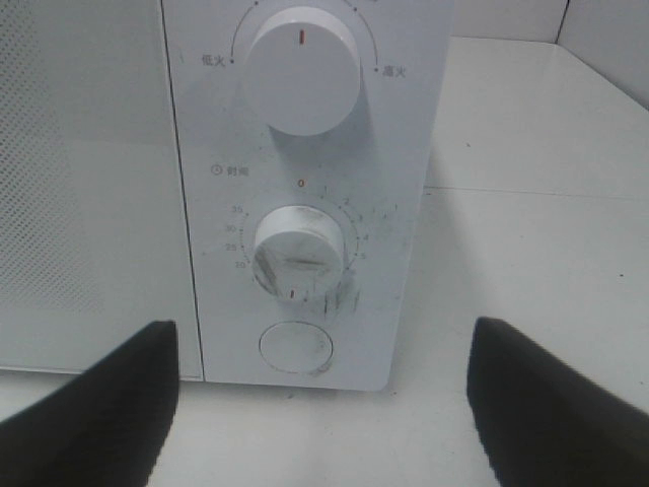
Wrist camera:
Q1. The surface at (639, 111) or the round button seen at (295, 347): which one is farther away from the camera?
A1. the surface at (639, 111)

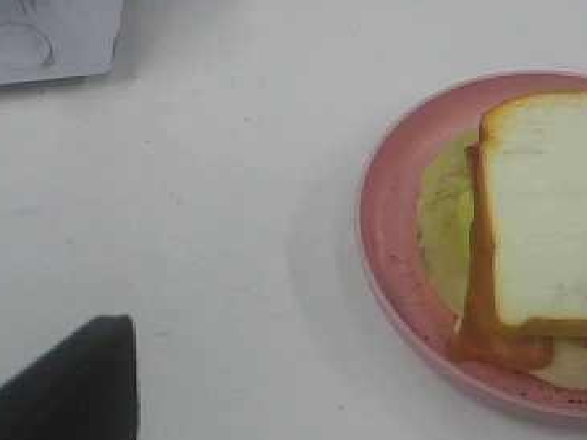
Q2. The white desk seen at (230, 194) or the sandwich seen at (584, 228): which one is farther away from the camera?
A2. the white desk

